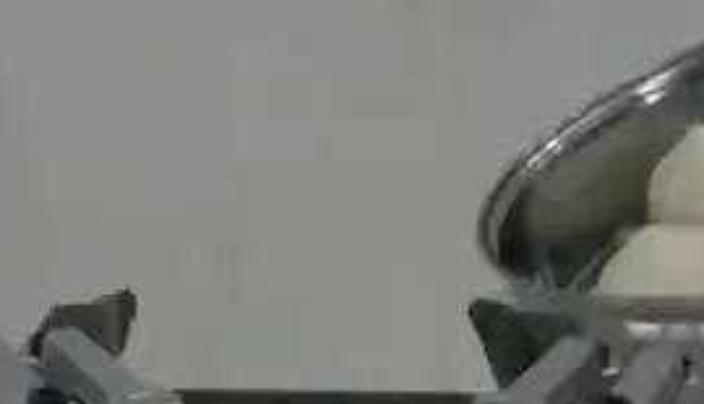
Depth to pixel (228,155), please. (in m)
0.693m
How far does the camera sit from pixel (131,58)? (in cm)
66.4cm
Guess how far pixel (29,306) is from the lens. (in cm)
72.6cm
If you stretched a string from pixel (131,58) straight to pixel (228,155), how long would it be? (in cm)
11.0cm
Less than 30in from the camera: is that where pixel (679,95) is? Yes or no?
yes
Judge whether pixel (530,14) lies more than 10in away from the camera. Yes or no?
yes
